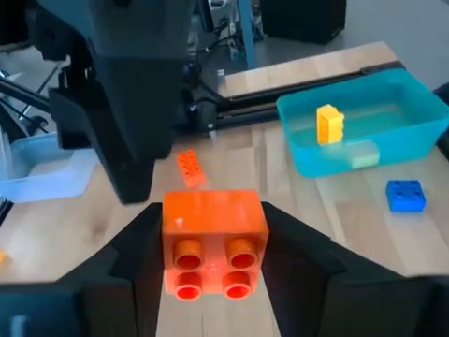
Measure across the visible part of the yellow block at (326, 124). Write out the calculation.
Real span ≈ 3.6 cm
Edge pixels: (316, 124), (343, 124)
Span in pixels = 343 − 316 = 27 px
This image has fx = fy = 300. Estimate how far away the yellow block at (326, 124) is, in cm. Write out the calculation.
Depth = focal length × real span / span in pixels = 300 × 3.6 / 27 = 40.0 cm
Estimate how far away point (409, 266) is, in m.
0.318
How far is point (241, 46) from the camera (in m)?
2.080
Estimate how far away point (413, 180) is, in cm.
36.0
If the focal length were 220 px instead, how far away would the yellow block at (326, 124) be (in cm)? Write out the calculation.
Depth = focal length × real span / span in pixels = 220 × 3.6 / 27 = 29.3 cm
